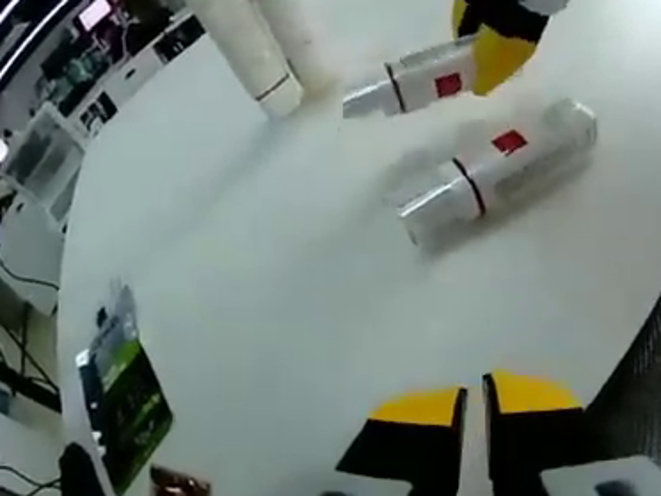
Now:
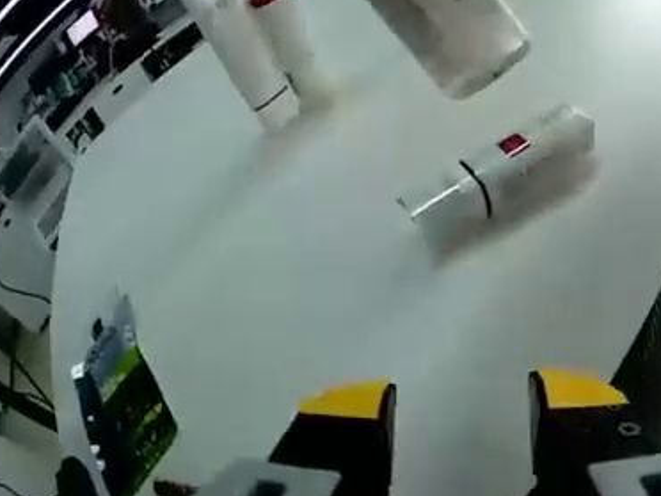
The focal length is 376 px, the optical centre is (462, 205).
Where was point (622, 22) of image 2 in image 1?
[633, 10]
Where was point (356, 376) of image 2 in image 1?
[343, 372]
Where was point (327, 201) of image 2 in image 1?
[324, 193]
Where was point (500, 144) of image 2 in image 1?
[495, 142]
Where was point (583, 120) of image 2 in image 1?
[586, 116]
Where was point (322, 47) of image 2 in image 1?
[327, 33]
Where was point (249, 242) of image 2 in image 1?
[247, 233]
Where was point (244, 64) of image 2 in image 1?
[244, 54]
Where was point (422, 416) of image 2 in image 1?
hidden
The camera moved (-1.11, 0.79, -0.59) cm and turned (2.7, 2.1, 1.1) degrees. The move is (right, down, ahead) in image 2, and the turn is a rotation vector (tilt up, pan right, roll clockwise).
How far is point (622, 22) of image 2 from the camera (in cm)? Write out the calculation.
In image 1: (633, 10)
Lens distortion: too large to triangulate
Estimated depth ≈ 35.4 cm
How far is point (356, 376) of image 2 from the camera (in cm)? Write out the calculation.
In image 1: (343, 372)
Lens distortion: too large to triangulate
Estimated depth ≈ 16.6 cm
